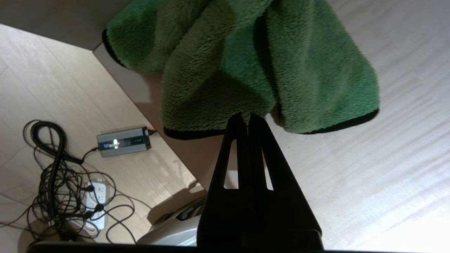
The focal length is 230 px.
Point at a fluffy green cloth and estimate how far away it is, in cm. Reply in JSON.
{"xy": [249, 54], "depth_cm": 14.2}
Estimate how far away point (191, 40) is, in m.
0.128
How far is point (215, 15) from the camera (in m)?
0.118
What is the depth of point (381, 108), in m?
0.188
